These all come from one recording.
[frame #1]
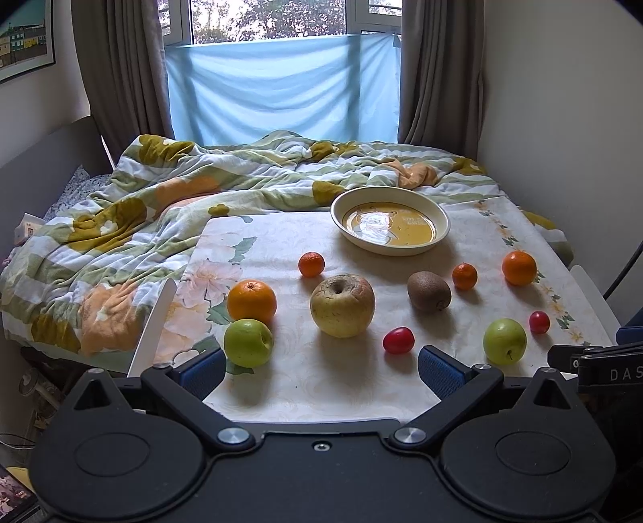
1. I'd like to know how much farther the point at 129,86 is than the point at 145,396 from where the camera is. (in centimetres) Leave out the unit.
95.7
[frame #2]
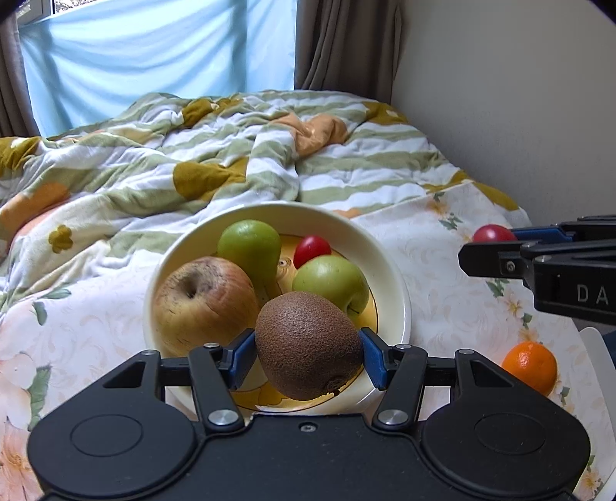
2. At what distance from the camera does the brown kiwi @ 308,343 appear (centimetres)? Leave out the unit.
11.8
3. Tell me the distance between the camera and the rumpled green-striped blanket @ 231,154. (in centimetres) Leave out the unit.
67.2
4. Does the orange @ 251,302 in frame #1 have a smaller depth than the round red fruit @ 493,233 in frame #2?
no
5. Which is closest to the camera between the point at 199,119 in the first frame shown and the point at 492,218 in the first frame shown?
point at 492,218 in the first frame shown
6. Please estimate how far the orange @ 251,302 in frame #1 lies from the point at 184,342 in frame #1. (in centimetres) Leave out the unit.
10.2
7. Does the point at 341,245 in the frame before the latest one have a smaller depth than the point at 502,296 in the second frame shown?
no
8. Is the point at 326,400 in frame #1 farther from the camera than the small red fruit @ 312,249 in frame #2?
yes
